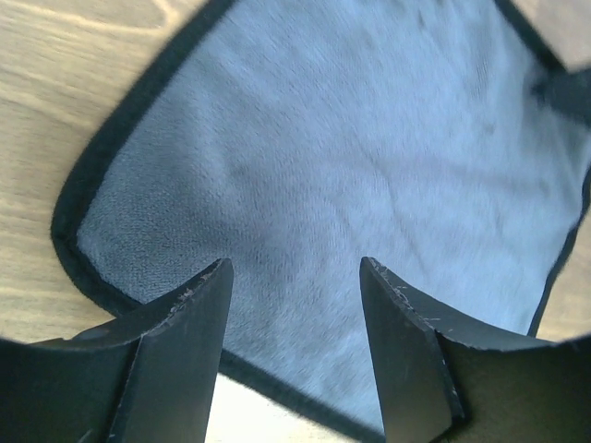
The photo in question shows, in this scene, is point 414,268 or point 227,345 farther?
point 414,268

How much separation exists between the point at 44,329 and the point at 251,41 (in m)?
0.152

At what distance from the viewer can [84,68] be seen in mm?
141

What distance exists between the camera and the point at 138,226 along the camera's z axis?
0.149 metres

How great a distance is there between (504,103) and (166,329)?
0.265 meters

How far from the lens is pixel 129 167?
14.8 centimetres

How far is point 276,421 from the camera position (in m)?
0.176

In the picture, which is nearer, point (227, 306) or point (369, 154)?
point (227, 306)

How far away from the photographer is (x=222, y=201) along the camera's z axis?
0.164 m

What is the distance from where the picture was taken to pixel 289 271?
7.01 inches

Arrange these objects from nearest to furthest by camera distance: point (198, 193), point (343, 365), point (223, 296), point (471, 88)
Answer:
point (223, 296)
point (198, 193)
point (343, 365)
point (471, 88)

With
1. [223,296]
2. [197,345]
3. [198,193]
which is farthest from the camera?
[198,193]

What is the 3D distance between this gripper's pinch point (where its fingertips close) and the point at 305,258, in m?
0.033

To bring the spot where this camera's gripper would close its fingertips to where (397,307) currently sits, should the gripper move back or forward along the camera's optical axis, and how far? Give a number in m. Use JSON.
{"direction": "back", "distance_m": 0.057}

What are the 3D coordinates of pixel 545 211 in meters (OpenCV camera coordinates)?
(0.186, -0.006, 0.267)

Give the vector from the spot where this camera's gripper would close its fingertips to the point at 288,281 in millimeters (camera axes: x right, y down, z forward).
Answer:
(-3, 13, 28)

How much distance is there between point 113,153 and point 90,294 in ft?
0.188

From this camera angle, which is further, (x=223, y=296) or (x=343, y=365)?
(x=343, y=365)

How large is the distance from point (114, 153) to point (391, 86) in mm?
150

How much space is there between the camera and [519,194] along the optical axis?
0.254 meters

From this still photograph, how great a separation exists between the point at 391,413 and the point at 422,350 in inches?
1.48

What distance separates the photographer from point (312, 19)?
0.185 m

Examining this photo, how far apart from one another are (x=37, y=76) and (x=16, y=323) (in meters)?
0.093

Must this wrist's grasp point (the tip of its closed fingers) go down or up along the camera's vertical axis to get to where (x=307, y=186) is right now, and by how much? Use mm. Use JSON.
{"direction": "up", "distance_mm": 35}

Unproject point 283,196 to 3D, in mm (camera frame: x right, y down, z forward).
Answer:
(-7, -12, 177)

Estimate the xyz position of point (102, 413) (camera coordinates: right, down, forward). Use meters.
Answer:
(-0.031, 0.031, 0.056)

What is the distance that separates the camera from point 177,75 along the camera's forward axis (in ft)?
0.513
